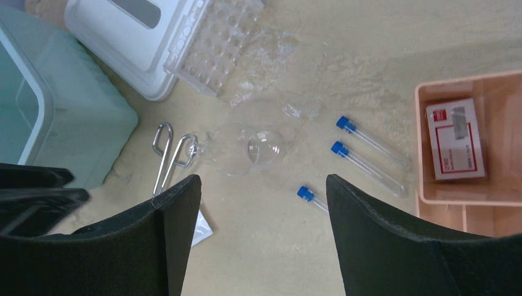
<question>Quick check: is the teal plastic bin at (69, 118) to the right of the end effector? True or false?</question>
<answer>false</answer>
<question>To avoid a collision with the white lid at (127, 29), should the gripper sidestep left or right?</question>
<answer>right</answer>
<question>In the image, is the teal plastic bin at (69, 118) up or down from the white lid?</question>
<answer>down</answer>
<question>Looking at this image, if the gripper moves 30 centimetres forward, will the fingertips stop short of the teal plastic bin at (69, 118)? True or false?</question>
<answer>false</answer>
